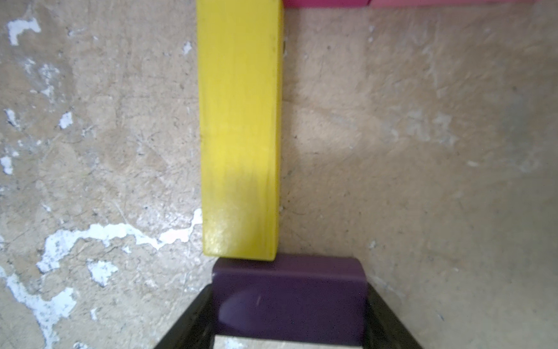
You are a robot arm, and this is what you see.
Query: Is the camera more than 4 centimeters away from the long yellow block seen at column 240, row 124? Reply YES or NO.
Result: YES
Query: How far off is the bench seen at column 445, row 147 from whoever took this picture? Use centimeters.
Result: 8.4 centimeters.
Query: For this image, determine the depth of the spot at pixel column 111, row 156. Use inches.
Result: It's roughly 4.0 inches from the lens.
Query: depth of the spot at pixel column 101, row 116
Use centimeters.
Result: Close to 9.8 centimeters.
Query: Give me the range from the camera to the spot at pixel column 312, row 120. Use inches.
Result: That's 3.5 inches.
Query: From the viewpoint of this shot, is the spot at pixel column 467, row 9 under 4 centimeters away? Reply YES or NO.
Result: NO
